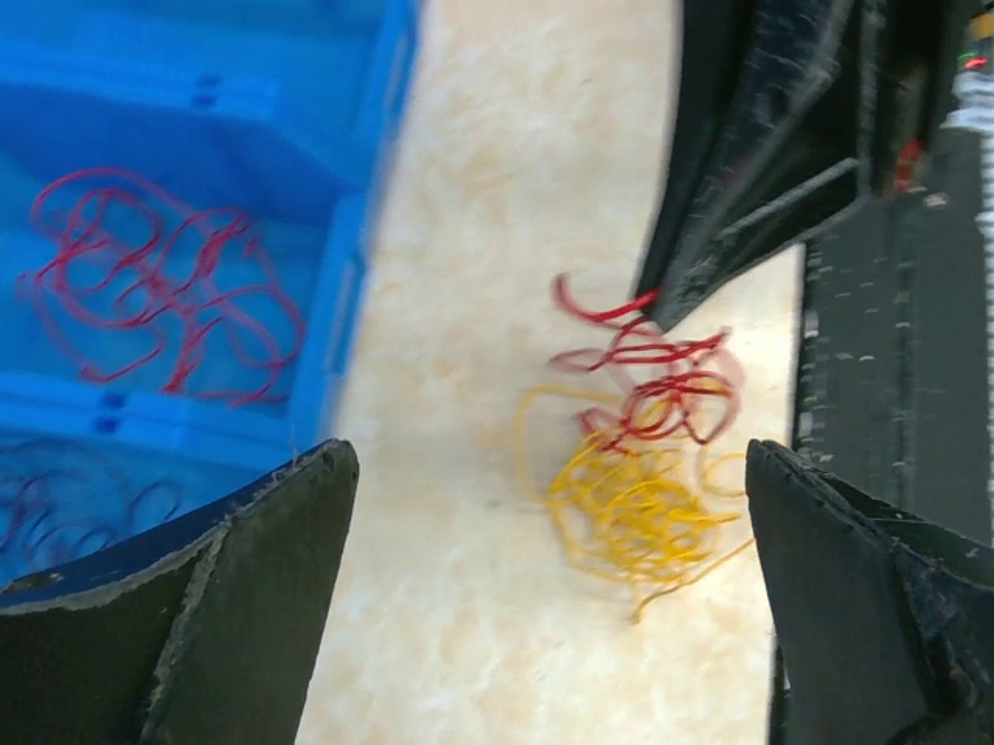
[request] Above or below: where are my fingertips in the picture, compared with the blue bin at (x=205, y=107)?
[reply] below
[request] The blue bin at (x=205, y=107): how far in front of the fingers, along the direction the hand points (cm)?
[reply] 20.9
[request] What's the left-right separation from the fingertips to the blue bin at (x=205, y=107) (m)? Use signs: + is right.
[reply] -0.158
